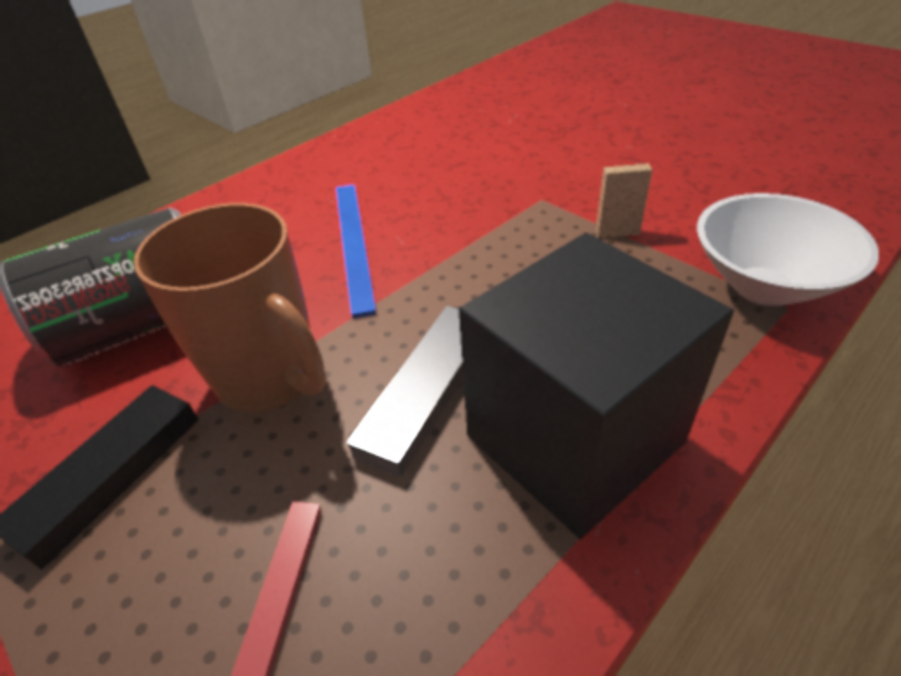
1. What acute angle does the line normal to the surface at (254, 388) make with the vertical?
83°
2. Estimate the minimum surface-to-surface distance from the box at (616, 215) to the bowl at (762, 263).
4.6 centimetres
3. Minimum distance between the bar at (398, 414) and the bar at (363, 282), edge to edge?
5.0 centimetres
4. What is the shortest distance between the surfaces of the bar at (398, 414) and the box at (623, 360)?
2.1 centimetres
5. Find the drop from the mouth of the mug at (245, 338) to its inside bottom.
9.7 centimetres
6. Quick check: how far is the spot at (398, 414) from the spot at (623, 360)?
14.0 centimetres
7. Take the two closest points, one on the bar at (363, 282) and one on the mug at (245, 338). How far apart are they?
3.8 centimetres
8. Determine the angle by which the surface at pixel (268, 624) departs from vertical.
90°
